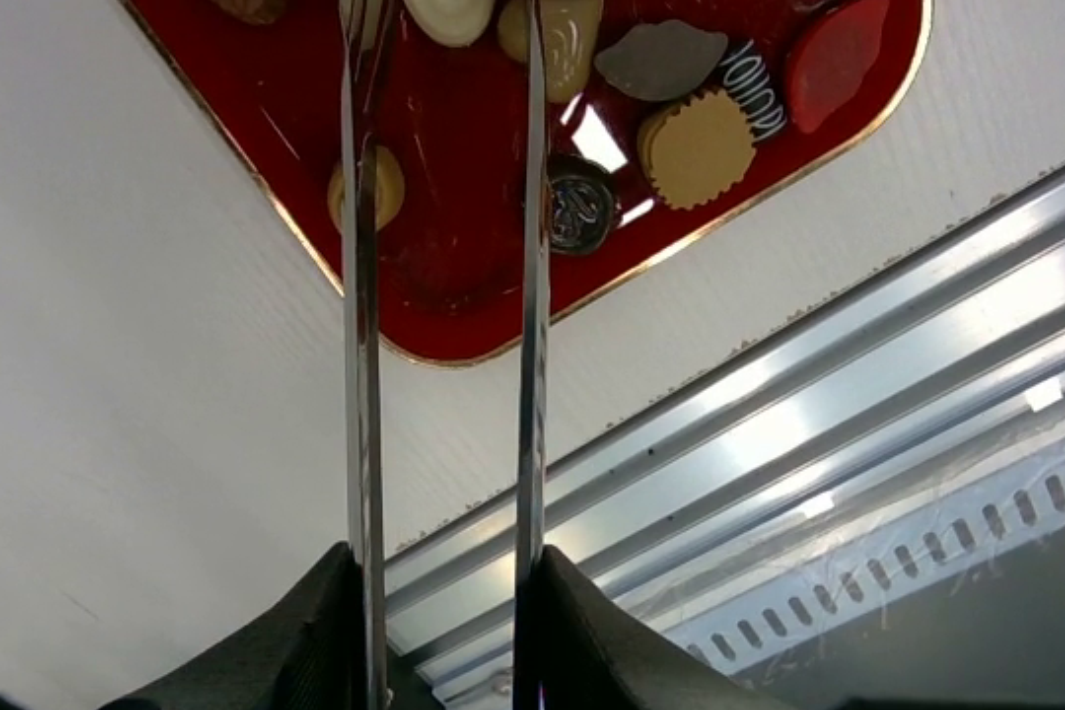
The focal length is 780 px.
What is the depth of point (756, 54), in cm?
20.1
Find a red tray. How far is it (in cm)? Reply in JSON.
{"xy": [269, 81], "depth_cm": 21.3}
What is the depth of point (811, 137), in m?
0.21
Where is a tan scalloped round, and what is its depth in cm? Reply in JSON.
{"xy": [699, 142], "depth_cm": 20.3}
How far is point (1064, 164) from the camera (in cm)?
22.2
